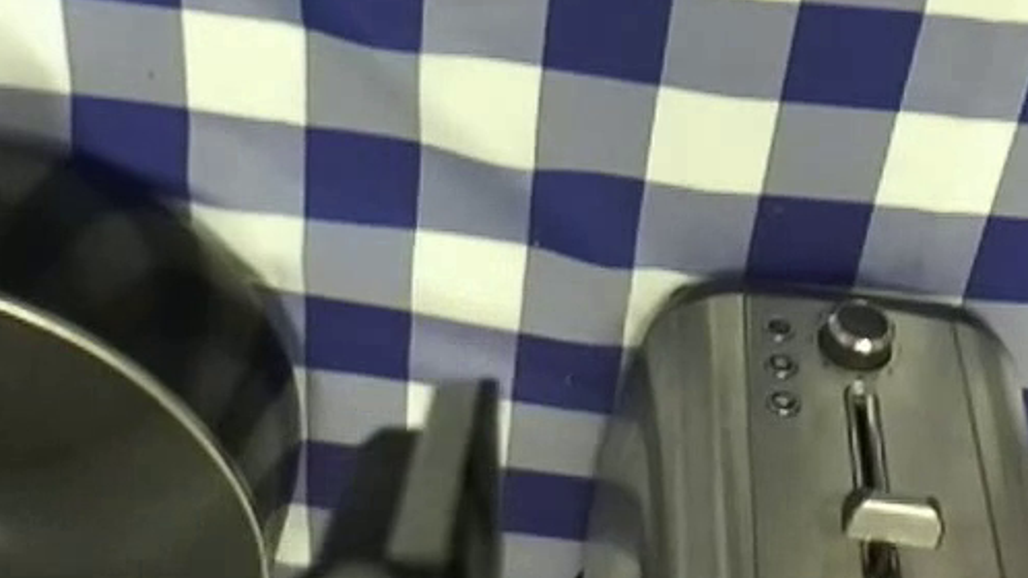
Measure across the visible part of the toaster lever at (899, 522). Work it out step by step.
Physical size: about 3.1 cm
Endpoints: (842, 517), (943, 526)
Size in pixels = sqrt((943 - 842)^2 + (526 - 517)^2) = 101 px
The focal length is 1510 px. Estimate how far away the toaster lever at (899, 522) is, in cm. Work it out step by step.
Depth = focal length * physical size / size in pixels = 1510 * 3.1 / 101 = 46.3 cm
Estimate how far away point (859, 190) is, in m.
0.571
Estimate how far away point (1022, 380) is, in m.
0.618
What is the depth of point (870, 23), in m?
0.532
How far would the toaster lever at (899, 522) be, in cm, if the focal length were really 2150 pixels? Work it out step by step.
Depth = focal length * physical size / size in pixels = 2150 * 3.1 / 101 = 66.0 cm
